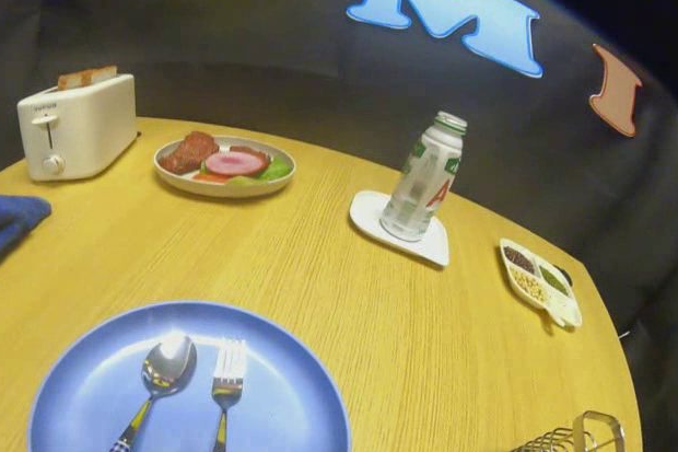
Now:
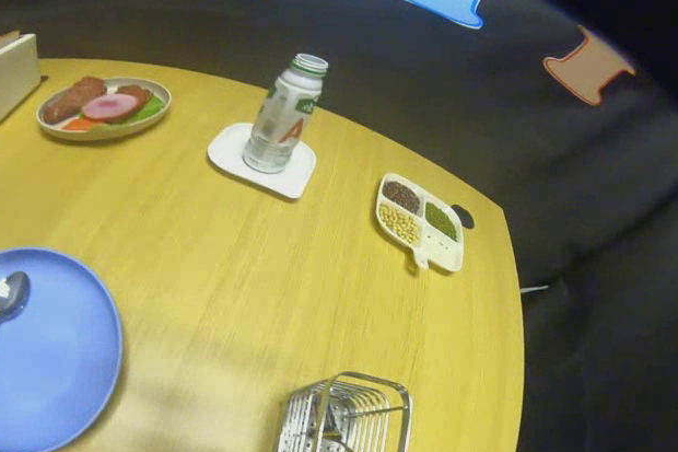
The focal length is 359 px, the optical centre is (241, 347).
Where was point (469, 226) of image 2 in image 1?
[571, 282]
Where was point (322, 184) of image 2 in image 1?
[457, 251]
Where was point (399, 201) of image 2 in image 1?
[520, 265]
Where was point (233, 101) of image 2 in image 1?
[344, 170]
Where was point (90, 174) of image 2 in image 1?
[235, 232]
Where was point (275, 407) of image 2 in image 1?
out of view
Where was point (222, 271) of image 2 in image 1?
[408, 339]
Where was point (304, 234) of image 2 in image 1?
[462, 300]
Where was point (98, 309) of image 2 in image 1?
[300, 378]
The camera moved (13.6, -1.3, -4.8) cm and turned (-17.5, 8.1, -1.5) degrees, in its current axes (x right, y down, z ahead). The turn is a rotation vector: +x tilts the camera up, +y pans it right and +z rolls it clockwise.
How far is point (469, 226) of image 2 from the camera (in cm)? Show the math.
In image 1: (571, 282)
Lens distortion: too large to triangulate
Depth by eye ≈ 50.6 cm
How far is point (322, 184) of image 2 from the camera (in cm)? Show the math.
In image 1: (457, 251)
Lens distortion: too large to triangulate
Depth by eye ≈ 45.1 cm
